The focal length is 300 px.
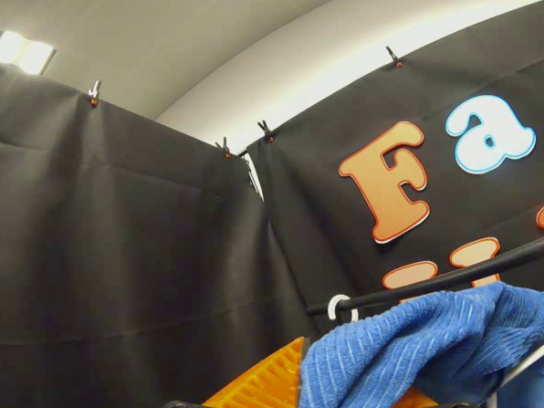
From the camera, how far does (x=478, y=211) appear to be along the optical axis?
58.3 centimetres

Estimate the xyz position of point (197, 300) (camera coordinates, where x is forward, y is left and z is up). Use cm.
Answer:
(63.9, 18.2, -25.6)

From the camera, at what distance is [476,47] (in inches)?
24.06

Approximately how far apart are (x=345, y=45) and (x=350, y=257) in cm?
142.0

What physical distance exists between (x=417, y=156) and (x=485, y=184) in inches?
8.30

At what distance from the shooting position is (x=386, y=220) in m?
0.753

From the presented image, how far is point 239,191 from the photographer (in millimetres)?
1071

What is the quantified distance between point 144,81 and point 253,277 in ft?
7.322

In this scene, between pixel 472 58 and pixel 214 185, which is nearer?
pixel 472 58

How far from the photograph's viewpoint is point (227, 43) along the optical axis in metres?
2.077

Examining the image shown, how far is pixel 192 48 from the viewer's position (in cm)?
203.2

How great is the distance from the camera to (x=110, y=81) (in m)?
2.026

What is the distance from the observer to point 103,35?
1.591 meters

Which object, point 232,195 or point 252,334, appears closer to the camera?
point 252,334

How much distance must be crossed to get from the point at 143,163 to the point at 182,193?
150 millimetres

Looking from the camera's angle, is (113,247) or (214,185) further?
(214,185)

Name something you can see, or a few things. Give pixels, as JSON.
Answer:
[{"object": "blue garment", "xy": [415, 354]}]

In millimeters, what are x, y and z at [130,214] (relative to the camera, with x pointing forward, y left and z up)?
(630, 334, -31)
